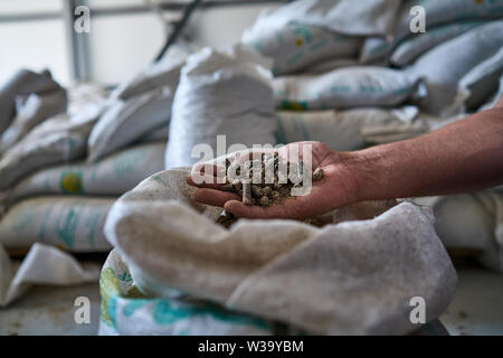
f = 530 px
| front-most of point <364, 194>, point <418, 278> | point <418, 278> |
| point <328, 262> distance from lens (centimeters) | 43 |
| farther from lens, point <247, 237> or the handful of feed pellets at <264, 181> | handful of feed pellets at <264, 181> |
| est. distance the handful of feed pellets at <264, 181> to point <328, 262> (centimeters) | 17 |
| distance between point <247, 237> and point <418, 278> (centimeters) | 16 |
